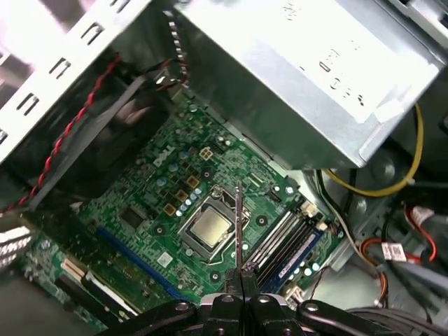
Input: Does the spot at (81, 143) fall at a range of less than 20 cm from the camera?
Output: yes
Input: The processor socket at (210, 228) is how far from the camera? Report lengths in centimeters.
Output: 28.2 cm
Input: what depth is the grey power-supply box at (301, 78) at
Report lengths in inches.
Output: 5.9 in
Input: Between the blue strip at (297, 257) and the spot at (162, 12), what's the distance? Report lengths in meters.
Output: 0.238 m
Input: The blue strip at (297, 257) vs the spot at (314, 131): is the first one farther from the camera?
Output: yes
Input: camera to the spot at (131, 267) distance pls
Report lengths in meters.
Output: 0.259 m
